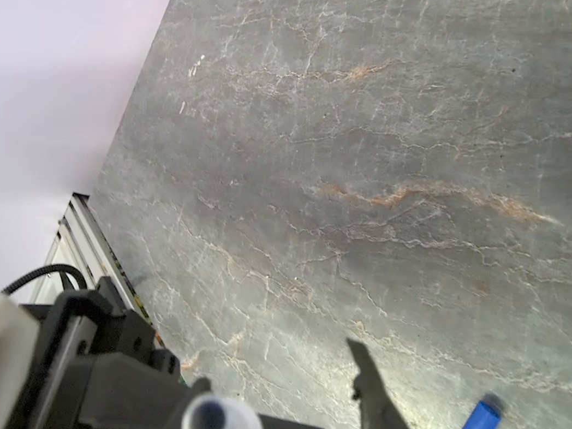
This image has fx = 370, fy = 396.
the depth at the surface at (x=343, y=184), in inches?
=> 12.2 in
Who's closer to the camera, the loose caps at (x=475, y=427) or the surface at (x=49, y=118)?
=> The loose caps at (x=475, y=427)
what is the distance from camera to the surface at (x=263, y=331) minus the distance to the surface at (x=538, y=239)
Report lengths in inches.
=> 4.8 in
